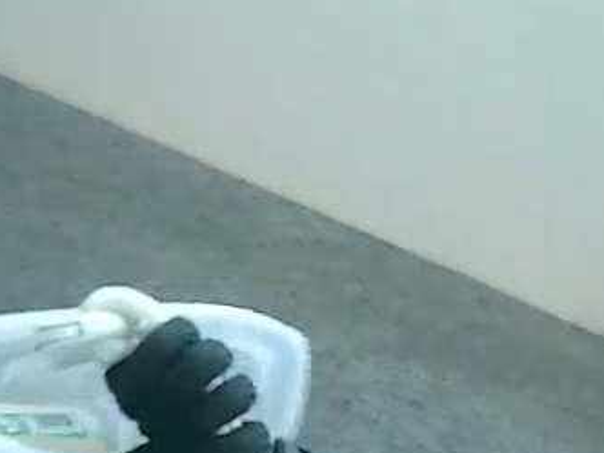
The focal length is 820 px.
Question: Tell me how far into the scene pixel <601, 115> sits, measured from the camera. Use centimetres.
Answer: 52.4 cm.

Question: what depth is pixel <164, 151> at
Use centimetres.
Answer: 53.5 cm.

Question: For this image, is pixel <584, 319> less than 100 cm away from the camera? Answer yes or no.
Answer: Yes.

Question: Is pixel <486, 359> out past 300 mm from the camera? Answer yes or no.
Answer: Yes.

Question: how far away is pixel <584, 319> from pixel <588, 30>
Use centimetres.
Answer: 20.8 cm.

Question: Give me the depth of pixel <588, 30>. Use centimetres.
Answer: 49.9 cm.

